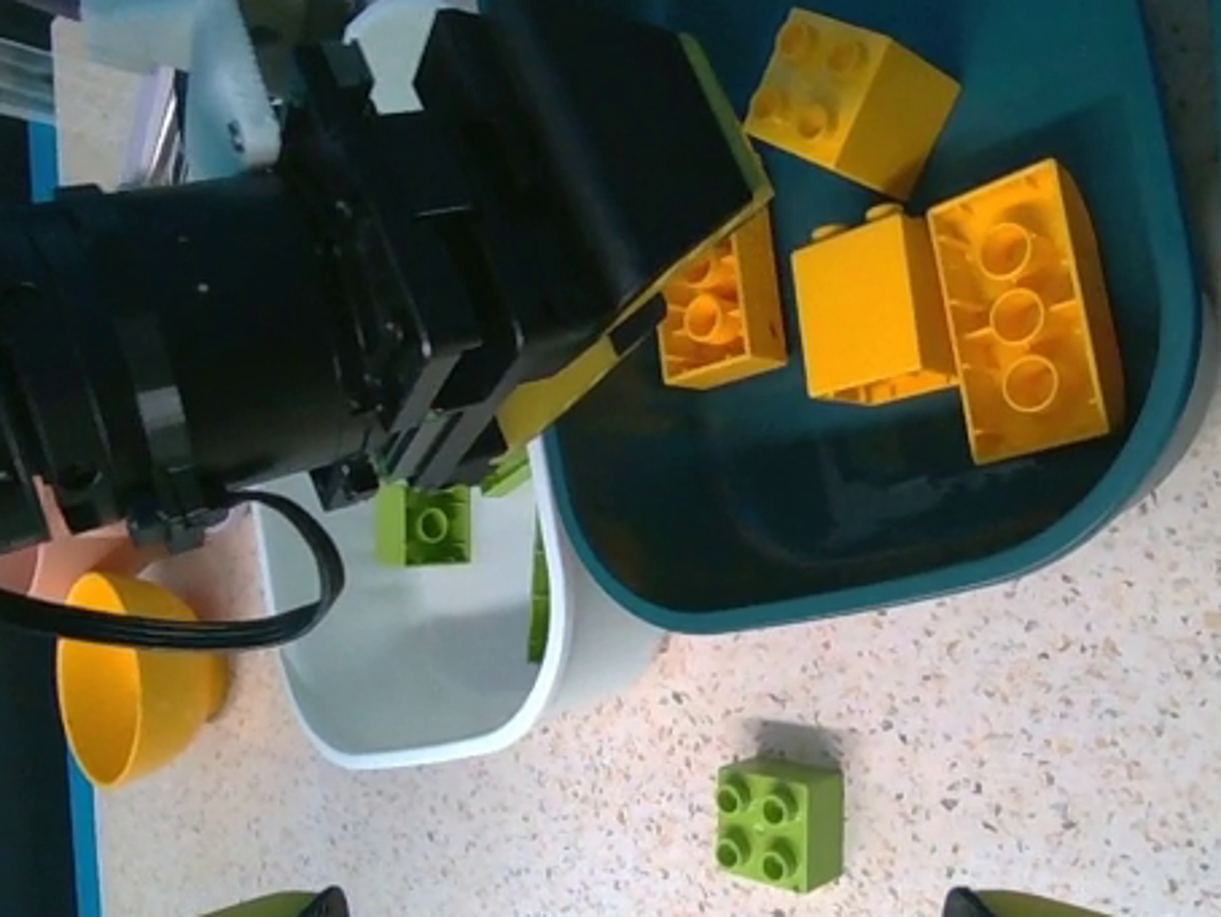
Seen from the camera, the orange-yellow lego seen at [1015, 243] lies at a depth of 24.3 cm.
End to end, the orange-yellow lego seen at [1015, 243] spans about 6.3 cm.
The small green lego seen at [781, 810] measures 3.6 cm across.
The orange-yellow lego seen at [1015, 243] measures 3.4 cm across.
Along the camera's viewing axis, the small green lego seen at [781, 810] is 29.7 cm out.
